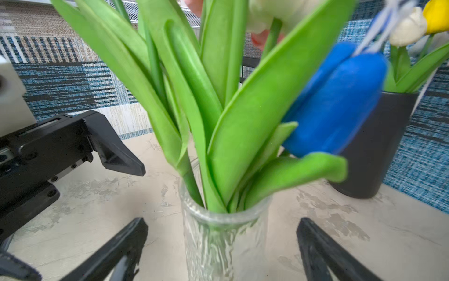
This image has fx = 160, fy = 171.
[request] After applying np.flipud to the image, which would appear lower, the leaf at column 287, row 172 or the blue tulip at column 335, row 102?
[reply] The blue tulip.
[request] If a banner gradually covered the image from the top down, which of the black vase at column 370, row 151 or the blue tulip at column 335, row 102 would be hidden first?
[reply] The blue tulip.
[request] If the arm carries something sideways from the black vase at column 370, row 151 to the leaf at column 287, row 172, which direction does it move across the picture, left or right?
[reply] Left.
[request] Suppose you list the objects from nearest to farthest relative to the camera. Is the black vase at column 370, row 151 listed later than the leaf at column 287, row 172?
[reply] Yes.
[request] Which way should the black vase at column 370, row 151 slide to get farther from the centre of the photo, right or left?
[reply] Right.
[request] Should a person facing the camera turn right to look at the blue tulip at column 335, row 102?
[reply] No.
